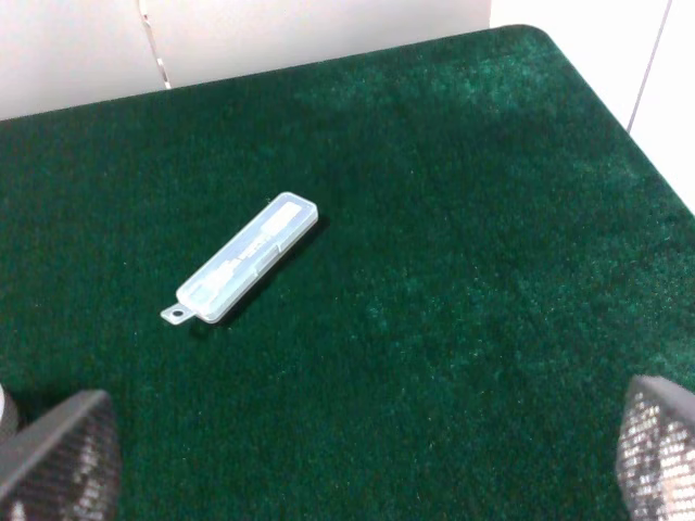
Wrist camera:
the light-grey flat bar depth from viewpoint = 48.6 centimeters
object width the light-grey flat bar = 3.9 centimeters
